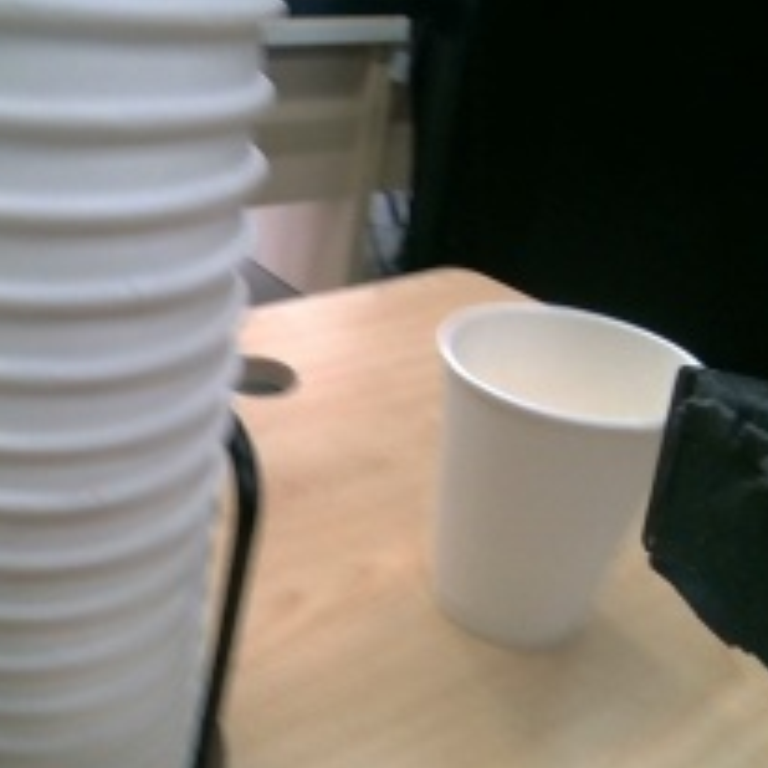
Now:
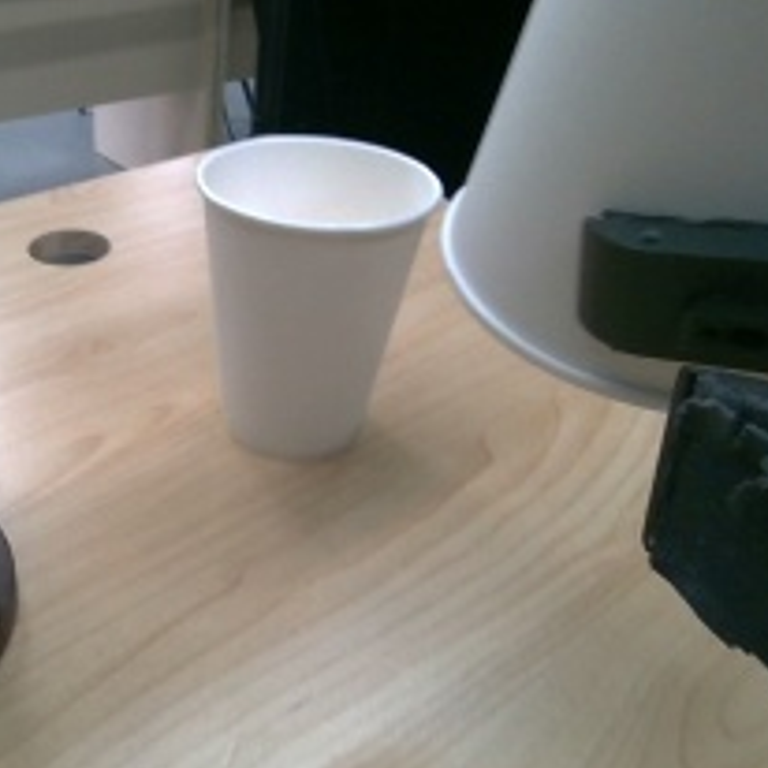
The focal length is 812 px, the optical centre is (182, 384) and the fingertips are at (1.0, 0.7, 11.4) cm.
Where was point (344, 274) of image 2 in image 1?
[584, 464]
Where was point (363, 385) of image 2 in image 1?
[591, 576]
